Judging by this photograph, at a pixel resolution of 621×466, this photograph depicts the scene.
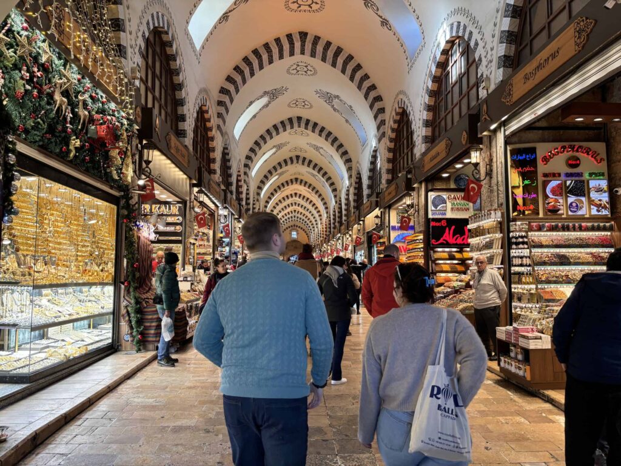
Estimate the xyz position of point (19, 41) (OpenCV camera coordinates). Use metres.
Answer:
(-2.18, -1.43, 3.46)

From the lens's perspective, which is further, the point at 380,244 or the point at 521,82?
the point at 380,244

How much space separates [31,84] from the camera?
3.68 meters

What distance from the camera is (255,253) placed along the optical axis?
171 cm

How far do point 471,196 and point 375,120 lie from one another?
7.10 metres

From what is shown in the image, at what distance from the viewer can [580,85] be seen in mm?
4059

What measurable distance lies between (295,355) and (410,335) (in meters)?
0.40

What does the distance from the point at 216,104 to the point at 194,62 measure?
2561 millimetres

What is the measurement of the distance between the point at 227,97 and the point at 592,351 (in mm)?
11711

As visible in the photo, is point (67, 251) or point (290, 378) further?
point (67, 251)

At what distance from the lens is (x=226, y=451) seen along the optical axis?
2883 mm

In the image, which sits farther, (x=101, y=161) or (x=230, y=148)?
(x=230, y=148)

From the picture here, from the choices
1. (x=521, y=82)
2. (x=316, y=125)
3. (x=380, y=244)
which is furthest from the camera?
(x=316, y=125)

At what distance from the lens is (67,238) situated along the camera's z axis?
4824mm

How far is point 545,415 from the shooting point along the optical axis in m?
3.63

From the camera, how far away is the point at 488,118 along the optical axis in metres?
5.85

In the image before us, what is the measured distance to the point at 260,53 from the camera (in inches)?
488

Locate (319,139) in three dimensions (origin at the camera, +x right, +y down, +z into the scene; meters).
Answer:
(0.44, -4.42, 21.81)

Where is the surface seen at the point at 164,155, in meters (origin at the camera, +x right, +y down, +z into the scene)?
(-2.39, -1.26, 7.55)

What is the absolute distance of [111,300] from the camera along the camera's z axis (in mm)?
5781

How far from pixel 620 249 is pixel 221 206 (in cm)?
1241

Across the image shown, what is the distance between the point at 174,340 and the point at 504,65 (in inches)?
220

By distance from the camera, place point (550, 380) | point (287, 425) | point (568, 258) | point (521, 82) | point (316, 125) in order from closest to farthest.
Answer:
1. point (287, 425)
2. point (550, 380)
3. point (521, 82)
4. point (568, 258)
5. point (316, 125)
